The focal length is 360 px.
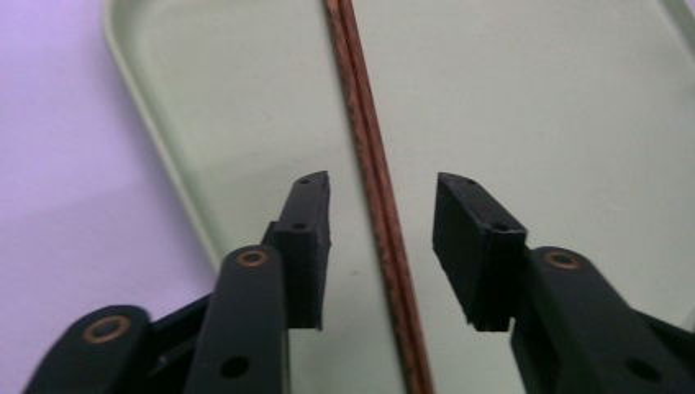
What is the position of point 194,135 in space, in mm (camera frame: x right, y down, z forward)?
(-55, -22, 129)

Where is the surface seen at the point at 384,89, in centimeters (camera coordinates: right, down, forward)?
(1.8, -5.0, 16.5)

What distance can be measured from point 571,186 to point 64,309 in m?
0.228

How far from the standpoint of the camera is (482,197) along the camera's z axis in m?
0.088

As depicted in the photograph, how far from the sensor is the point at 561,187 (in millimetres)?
189

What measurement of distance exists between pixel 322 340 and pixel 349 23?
0.454ft

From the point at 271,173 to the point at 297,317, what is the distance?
7.3 centimetres

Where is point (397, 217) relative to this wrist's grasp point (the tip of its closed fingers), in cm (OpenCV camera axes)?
(1.1, 0.2, 3.7)

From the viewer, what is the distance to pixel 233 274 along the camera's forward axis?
0.065 m

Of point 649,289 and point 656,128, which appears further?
point 656,128

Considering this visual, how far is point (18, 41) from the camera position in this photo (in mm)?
122

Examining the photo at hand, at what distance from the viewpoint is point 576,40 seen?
0.753 feet

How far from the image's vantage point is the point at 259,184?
0.133 m

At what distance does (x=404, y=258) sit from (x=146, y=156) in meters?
0.105

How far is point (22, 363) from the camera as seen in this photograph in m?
0.102

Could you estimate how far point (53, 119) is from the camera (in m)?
0.120

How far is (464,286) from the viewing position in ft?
0.272

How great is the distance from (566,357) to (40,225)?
5.65 inches

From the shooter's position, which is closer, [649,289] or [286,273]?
[286,273]

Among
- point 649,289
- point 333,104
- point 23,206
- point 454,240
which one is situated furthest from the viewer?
point 649,289

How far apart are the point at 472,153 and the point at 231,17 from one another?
0.125 metres

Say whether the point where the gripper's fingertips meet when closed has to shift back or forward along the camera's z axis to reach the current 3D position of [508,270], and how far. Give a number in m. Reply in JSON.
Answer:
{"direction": "back", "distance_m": 0.037}

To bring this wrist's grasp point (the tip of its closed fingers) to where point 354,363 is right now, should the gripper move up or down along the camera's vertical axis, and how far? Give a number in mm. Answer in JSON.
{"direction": "down", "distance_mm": 54}

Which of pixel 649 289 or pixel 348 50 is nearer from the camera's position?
pixel 348 50

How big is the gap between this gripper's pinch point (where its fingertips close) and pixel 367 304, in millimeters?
42

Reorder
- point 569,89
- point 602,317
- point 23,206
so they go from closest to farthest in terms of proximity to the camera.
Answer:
point 602,317
point 23,206
point 569,89

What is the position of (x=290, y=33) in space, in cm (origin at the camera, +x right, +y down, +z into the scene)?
(-2.4, -7.2, 15.6)
